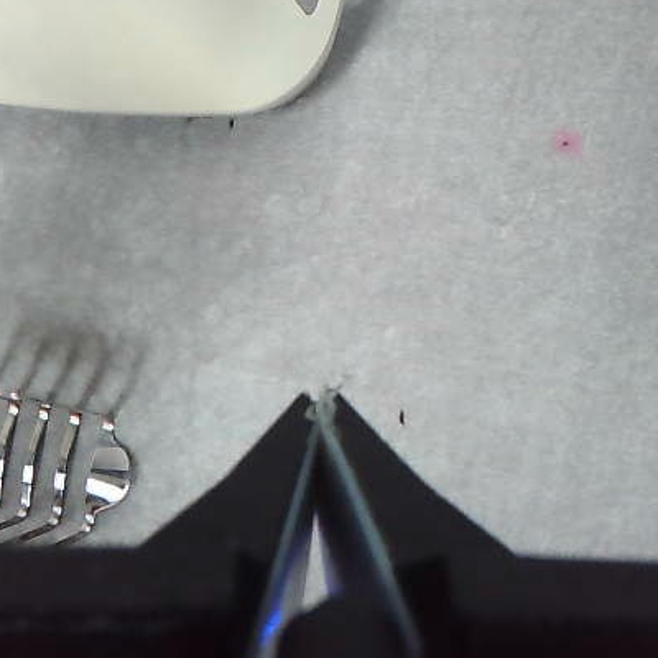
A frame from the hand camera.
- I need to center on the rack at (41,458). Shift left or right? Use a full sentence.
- Relative to my fingers, the rack at (41,458) is on my left.
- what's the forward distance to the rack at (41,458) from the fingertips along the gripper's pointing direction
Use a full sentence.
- Depth-wise, along the approach, the rack at (41,458) lies in front of the fingers by 189 millimetres.
